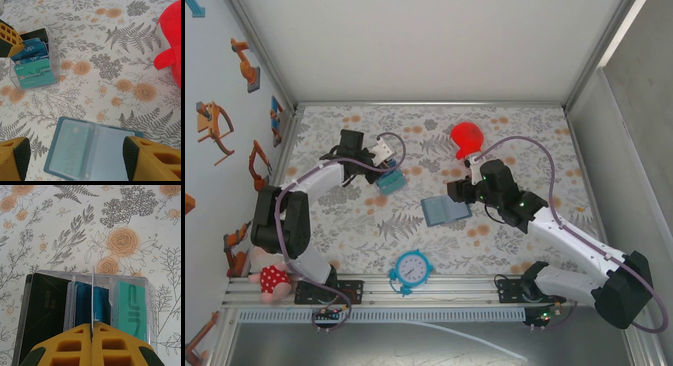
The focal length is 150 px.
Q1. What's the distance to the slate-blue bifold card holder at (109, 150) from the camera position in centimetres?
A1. 24.8 cm

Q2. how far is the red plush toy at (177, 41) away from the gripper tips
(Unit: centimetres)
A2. 25.4 cm

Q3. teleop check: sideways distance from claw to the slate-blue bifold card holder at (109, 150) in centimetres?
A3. Right 5.6 cm

